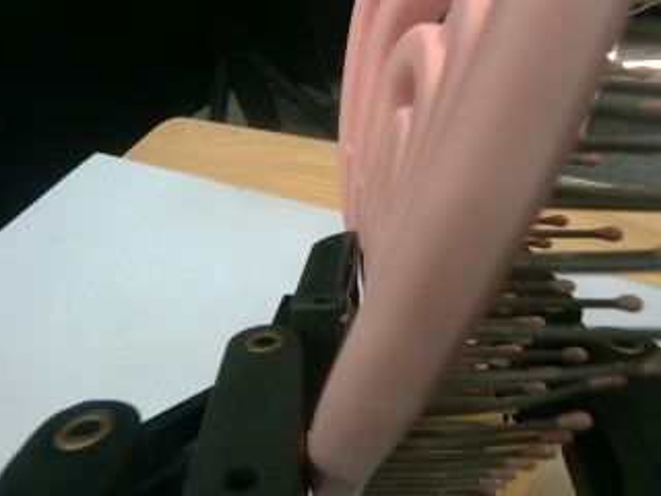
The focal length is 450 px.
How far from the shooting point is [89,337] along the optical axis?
319 mm

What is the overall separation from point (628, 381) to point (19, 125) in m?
1.065

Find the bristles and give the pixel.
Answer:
(600, 333)

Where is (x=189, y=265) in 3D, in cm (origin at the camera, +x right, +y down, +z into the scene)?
(-10.3, 1.3, 34.1)

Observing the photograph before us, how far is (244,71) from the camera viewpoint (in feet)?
4.494

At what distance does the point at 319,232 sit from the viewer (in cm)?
32.9

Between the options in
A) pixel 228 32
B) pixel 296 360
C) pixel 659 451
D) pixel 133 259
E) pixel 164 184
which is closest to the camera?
pixel 659 451

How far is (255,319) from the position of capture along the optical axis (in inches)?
11.54

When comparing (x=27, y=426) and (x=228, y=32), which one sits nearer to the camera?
(x=27, y=426)

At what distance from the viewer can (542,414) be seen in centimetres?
6.6

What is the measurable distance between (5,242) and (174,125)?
0.673 ft

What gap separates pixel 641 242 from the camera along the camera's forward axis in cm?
27.1

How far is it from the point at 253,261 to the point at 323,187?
0.334 feet

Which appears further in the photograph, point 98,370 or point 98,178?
point 98,178

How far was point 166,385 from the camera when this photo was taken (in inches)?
10.94

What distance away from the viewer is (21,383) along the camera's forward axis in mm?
308

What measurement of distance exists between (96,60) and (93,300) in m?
0.882

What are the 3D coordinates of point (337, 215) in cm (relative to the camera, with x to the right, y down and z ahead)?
(0.6, -2.4, 33.5)
